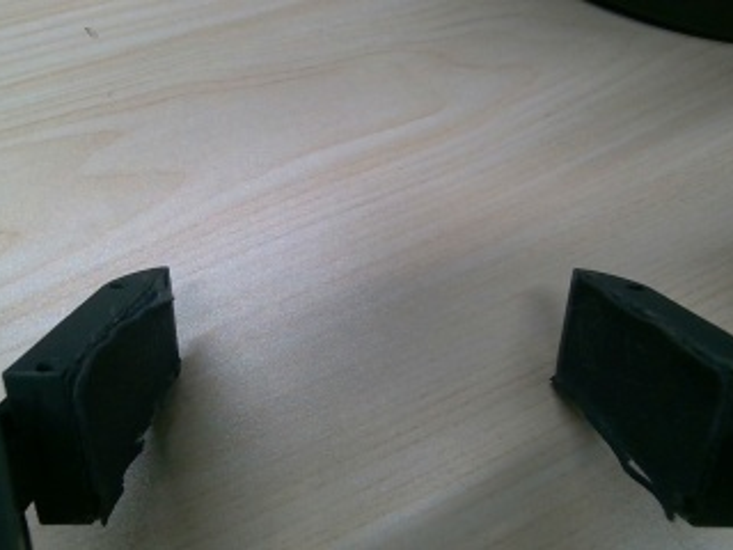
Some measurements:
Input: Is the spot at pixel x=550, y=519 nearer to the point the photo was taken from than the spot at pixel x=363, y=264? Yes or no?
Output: yes
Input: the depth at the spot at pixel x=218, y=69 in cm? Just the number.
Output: 15.4
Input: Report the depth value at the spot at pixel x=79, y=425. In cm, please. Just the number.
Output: 6.1
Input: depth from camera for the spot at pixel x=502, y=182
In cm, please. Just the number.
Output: 14.4
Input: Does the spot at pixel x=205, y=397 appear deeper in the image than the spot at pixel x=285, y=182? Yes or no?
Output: no
